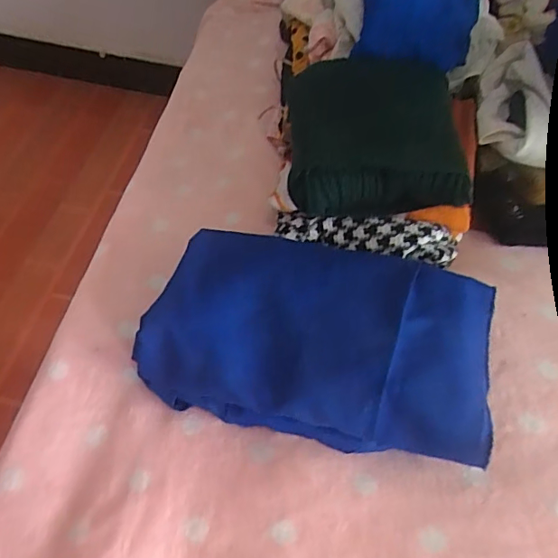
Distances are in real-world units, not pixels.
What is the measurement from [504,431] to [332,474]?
0.596 ft

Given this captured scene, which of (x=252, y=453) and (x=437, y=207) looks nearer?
(x=252, y=453)

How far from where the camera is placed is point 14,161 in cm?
141.0

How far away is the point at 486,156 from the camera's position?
2.035 ft

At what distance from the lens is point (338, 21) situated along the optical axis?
2.220ft

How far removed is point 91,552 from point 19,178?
116.8 cm

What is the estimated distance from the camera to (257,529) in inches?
18.92

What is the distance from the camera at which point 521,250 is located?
648mm

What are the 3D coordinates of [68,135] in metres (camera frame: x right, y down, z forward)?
(-0.640, -0.435, 1.562)

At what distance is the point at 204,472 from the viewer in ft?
1.697

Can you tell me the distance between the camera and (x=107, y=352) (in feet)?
1.959

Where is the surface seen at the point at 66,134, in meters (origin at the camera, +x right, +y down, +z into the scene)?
(-0.648, -0.442, 1.568)

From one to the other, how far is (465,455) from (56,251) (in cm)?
107.5

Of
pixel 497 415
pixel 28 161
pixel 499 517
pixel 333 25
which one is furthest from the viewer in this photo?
pixel 28 161

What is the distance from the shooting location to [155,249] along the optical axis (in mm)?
700

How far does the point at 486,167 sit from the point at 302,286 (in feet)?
0.979

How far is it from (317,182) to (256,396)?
229mm

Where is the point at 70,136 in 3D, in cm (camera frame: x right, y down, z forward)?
(-63.1, -43.1, 156.0)

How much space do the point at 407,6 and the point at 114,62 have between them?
1145mm

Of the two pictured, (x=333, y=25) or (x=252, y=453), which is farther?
(x=333, y=25)

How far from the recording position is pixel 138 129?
58.68 inches

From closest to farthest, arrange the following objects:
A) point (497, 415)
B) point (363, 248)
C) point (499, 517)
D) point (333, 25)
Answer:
point (499, 517), point (497, 415), point (363, 248), point (333, 25)

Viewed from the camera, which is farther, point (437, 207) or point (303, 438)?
point (437, 207)
